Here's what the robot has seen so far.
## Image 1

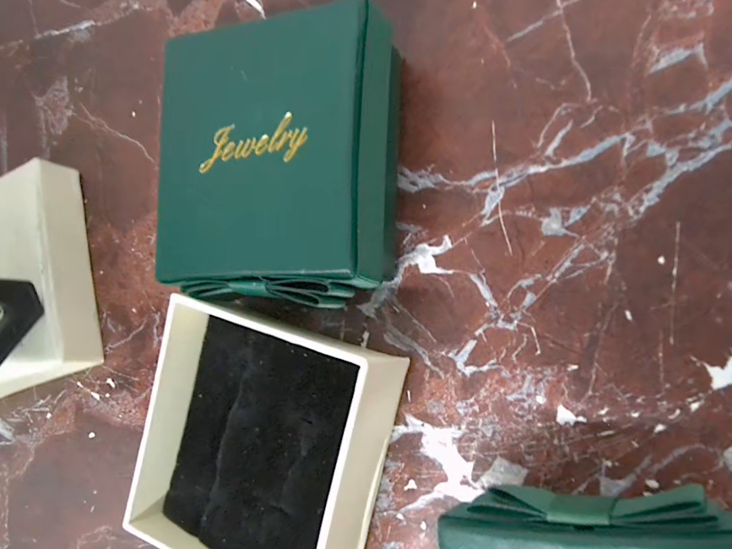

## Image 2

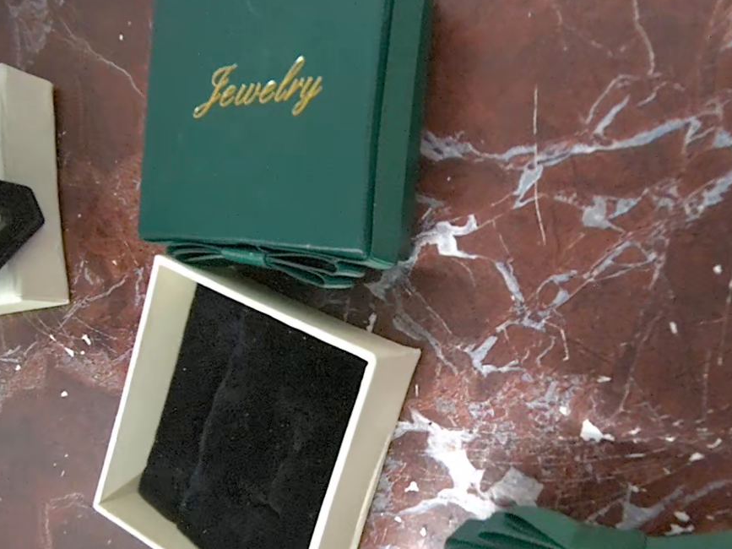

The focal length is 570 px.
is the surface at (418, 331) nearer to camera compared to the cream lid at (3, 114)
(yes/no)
yes
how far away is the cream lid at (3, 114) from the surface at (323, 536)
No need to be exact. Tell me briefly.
Straight line: 203 mm.
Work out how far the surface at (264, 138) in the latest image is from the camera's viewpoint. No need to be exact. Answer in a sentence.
The surface at (264, 138) in the latest image sits about 178 mm away.
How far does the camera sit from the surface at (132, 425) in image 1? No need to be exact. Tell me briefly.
Maybe 272 mm.
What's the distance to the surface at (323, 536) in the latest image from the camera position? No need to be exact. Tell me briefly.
Looks like 164 mm.
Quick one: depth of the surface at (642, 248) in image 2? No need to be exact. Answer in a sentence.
That's 156 mm.
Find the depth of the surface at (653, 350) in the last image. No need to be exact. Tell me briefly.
Around 152 mm.
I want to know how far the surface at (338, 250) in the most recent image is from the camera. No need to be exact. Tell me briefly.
Somewhere near 163 mm.
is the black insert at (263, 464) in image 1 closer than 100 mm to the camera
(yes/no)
no
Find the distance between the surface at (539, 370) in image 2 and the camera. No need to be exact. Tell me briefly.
167 mm.
